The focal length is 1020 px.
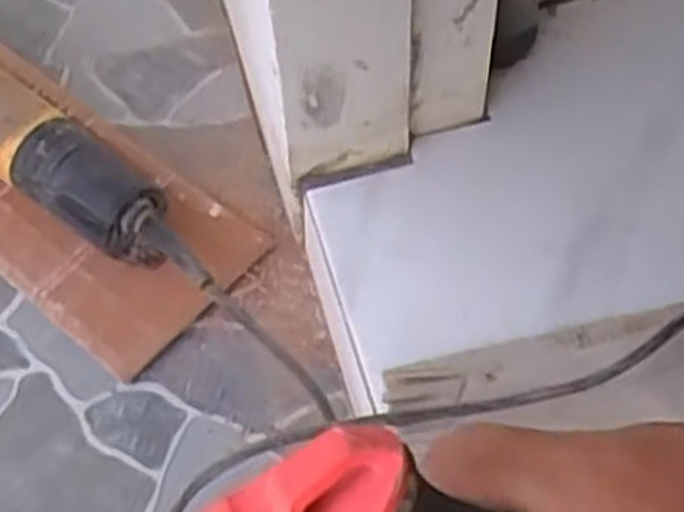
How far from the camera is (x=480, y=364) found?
555 millimetres

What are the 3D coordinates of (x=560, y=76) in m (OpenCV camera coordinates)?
(0.147, -0.120, 0.670)

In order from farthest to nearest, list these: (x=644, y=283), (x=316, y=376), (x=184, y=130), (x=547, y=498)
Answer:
(x=184, y=130)
(x=316, y=376)
(x=644, y=283)
(x=547, y=498)

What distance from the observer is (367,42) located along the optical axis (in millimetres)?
537

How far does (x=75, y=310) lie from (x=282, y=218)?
0.148m

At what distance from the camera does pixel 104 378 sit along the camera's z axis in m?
0.649

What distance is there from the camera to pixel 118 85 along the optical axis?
776 mm

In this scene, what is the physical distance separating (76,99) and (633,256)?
418mm

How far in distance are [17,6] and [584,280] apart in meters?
0.513

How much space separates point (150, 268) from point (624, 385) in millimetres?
311

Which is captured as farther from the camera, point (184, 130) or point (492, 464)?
point (184, 130)

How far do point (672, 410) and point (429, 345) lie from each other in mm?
134

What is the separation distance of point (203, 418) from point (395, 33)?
263mm

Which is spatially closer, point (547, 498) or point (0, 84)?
point (547, 498)

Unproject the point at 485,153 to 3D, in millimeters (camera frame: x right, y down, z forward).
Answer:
(91, -65, 643)

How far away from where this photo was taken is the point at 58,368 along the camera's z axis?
0.652 metres

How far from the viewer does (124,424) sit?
63.4cm

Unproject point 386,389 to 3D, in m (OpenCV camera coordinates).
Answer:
(0.024, 0.070, 0.546)

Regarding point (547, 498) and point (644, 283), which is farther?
point (644, 283)

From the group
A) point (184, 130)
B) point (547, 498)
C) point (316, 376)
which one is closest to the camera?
point (547, 498)

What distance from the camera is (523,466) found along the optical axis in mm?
226

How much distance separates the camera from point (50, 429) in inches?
24.89

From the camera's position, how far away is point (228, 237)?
0.690m
